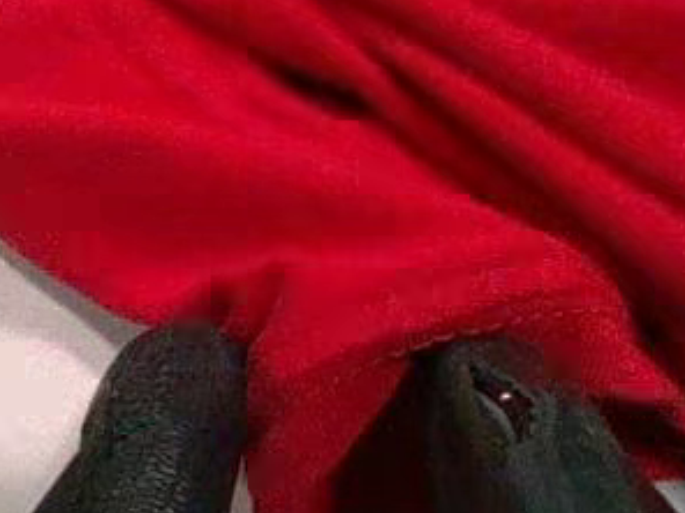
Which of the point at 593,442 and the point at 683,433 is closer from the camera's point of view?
the point at 593,442

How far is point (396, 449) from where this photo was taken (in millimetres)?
90

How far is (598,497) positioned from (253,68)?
0.261 feet

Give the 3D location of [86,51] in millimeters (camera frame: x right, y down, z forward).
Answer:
(-36, -28, 129)

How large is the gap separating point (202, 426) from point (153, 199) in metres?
0.05

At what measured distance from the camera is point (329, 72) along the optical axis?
12.2 cm

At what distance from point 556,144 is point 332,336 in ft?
0.12

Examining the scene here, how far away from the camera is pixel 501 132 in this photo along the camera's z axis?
0.11 m

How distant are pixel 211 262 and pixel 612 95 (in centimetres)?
4.9

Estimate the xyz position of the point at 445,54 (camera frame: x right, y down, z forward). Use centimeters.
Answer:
(1.2, -2.5, 11.8)

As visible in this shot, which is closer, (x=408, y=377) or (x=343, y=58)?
(x=408, y=377)

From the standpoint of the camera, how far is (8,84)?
5.03 inches

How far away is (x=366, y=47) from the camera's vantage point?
0.403 ft

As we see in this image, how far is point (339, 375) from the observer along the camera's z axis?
87 mm

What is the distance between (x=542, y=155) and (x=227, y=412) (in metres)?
0.05

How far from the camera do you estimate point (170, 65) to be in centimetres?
12.7

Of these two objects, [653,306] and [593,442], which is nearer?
[593,442]

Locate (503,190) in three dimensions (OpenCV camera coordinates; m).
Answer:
(0.018, -0.007, 0.111)

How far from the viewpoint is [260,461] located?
0.292 ft

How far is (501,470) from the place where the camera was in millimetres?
71

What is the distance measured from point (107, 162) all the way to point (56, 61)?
0.02 meters
